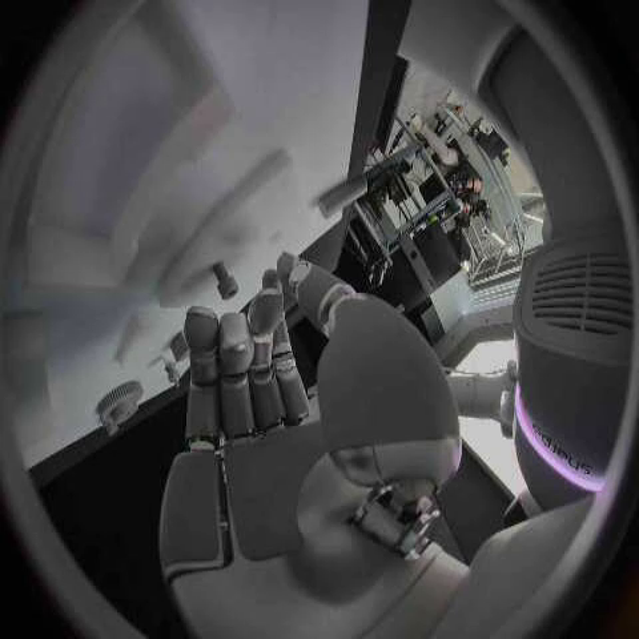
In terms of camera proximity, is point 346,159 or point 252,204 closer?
point 252,204

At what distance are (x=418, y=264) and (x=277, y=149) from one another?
1.088 m

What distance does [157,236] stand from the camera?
0.204 ft

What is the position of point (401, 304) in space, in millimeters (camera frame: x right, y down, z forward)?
(558, -76, 1068)

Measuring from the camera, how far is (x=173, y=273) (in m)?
0.088

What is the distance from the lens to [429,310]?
2906mm

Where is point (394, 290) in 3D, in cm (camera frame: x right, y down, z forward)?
(51.2, -14.3, 106.8)

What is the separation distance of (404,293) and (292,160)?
1.118 m

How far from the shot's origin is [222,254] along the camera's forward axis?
0.110m

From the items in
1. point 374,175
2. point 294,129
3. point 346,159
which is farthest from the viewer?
point 374,175

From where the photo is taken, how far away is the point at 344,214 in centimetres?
23.9

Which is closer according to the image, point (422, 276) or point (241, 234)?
point (241, 234)

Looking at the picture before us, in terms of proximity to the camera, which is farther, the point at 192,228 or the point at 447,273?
the point at 447,273

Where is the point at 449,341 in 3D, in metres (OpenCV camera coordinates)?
(2.205, 0.293, 2.434)

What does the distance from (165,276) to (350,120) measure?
0.445ft

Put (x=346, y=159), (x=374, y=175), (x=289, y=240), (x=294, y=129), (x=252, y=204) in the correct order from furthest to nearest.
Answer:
(x=374, y=175)
(x=289, y=240)
(x=346, y=159)
(x=252, y=204)
(x=294, y=129)

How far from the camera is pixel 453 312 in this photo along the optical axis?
2.600 metres

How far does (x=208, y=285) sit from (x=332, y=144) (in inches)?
4.77

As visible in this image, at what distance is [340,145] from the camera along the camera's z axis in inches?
3.97

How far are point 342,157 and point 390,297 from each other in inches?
42.83

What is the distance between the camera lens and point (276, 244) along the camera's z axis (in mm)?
161

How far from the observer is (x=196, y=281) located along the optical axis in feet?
0.357

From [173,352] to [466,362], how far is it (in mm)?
2916
